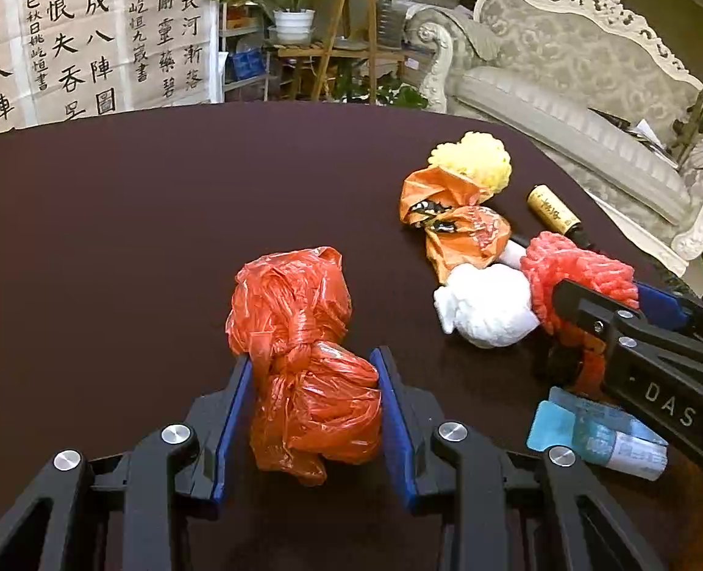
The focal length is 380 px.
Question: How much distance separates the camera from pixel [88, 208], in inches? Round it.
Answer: ~8 in

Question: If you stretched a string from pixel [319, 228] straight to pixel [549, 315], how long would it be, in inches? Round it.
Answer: ~6 in

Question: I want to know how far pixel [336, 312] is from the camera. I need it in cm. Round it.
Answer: ~12 cm

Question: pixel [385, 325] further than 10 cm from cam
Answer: Yes

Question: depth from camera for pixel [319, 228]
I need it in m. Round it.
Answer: ~0.23 m

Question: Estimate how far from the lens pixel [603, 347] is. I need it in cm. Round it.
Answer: ~15 cm

